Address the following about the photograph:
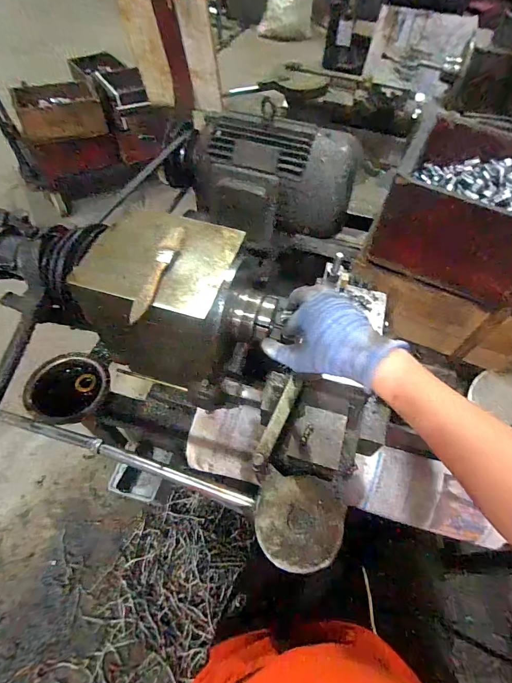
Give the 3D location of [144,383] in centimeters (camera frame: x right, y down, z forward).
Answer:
(-20.4, 7.8, 64.3)

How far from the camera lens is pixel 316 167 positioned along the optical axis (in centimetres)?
62.7

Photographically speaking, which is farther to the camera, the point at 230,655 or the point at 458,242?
the point at 458,242

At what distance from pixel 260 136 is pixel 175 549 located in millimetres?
1120

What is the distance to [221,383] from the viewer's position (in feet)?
1.726

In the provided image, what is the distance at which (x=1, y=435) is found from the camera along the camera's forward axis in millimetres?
1225

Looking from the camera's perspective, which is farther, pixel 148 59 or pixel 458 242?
pixel 148 59

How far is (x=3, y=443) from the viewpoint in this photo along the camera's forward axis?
1239 mm

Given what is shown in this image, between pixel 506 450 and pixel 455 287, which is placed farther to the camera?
pixel 455 287

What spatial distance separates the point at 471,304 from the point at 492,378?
0.149 metres

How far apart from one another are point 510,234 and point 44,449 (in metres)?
1.518

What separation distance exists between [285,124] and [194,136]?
0.624ft

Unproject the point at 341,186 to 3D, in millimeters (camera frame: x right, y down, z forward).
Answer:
(156, -279, 633)

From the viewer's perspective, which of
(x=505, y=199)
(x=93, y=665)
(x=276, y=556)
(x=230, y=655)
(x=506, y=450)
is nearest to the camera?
(x=506, y=450)

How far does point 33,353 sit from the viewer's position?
607mm

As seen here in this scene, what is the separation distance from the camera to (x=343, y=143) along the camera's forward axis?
0.638 meters

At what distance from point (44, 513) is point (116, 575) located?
0.315m

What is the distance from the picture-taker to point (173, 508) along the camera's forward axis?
3.751 ft

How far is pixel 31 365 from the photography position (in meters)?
0.603

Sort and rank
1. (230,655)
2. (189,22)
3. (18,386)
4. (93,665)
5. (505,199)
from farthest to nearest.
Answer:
(93,665) > (189,22) > (18,386) > (505,199) > (230,655)

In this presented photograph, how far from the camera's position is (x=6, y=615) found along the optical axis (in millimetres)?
1014

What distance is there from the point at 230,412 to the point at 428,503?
1.174 feet

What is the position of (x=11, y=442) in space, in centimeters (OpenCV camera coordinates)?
(-87.7, 36.6, 126.9)
